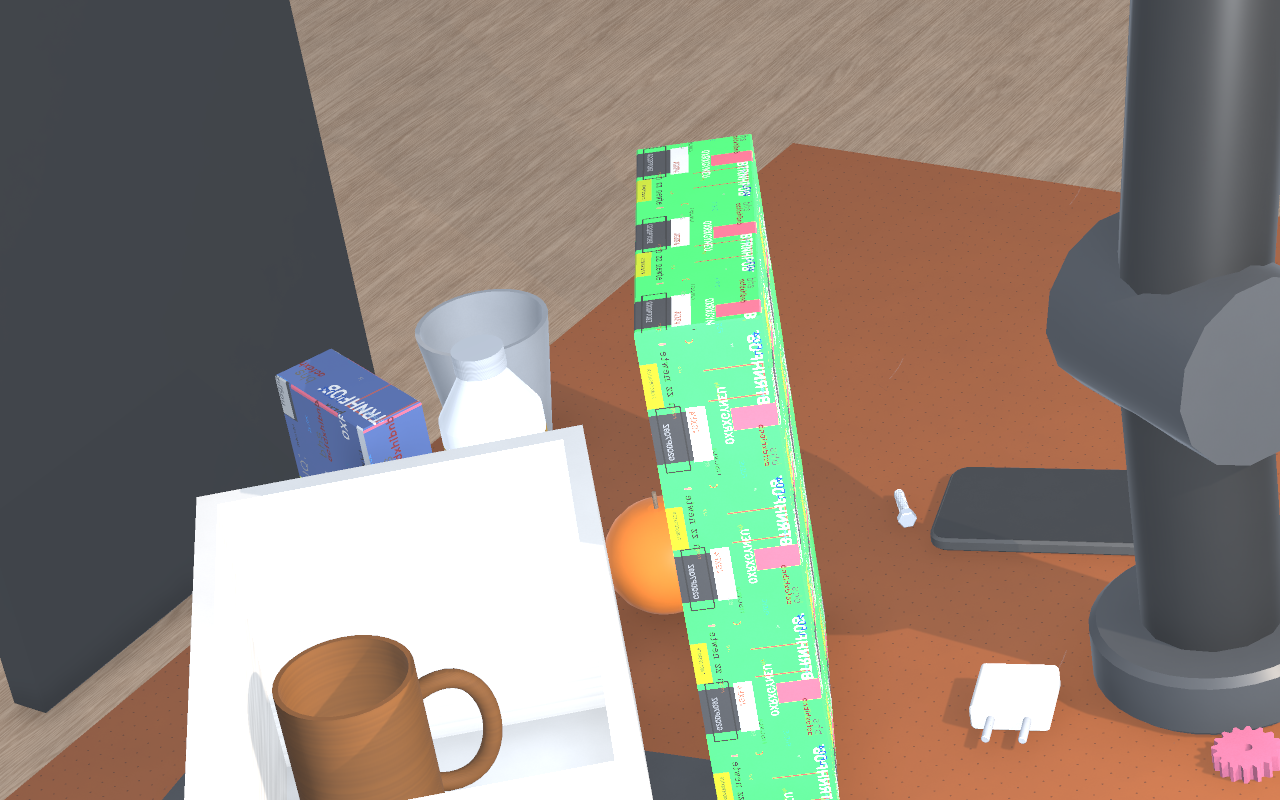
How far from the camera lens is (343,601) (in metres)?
1.632

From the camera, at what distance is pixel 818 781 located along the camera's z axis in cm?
155.4

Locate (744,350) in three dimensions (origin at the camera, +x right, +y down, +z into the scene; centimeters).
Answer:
(4.7, -2.2, 143.2)

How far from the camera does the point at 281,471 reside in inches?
142.45

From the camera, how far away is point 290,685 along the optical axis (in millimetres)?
1577

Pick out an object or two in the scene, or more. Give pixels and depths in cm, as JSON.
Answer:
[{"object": "mug", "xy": [375, 735], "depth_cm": 153.6}, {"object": "charger", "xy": [1014, 698], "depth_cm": 161.2}]

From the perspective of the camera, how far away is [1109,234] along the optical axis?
154.0cm

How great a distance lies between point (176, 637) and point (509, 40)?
5.065 ft

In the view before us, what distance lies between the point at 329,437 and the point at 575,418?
1.107ft

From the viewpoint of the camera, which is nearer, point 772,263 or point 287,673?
point 287,673

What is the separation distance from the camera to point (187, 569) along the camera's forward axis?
3.514 m

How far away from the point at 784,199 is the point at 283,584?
2.168 ft

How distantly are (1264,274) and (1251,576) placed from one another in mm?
173

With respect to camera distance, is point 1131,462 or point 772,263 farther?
point 772,263

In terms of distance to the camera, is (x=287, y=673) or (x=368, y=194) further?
(x=368, y=194)

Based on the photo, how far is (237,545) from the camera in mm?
1609

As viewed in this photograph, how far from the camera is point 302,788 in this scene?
156.6 cm

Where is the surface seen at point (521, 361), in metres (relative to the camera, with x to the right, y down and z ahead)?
(-0.071, -0.023, 1.874)
